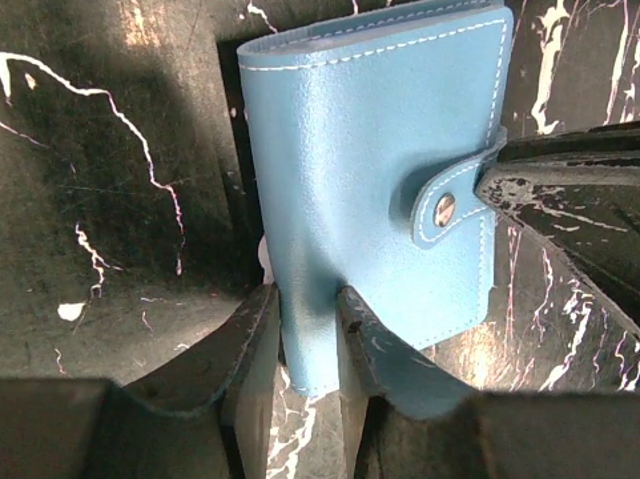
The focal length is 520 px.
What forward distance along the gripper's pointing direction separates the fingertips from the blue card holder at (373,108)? Roughly 0.02m.
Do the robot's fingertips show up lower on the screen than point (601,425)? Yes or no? No.
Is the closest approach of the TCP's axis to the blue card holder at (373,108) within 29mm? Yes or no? no
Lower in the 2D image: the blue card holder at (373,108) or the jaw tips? The jaw tips.
